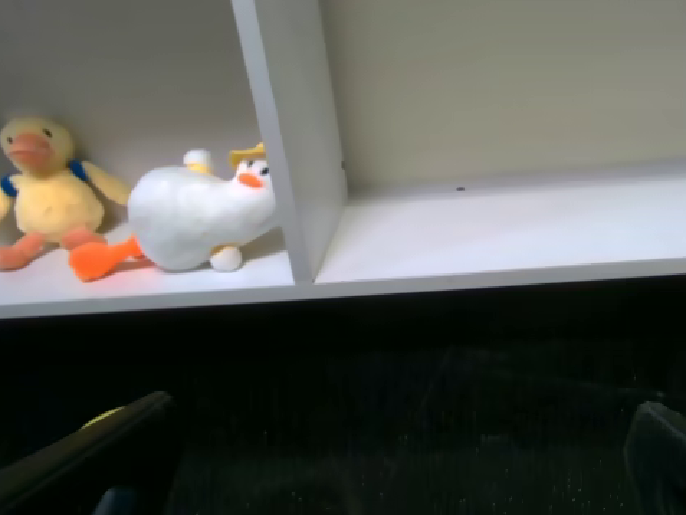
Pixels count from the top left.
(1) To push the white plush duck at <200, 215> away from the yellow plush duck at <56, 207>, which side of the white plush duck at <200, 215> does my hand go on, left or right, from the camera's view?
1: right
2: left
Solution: 2: left
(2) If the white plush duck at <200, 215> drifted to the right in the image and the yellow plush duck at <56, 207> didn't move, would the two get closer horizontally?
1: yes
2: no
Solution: 2: no
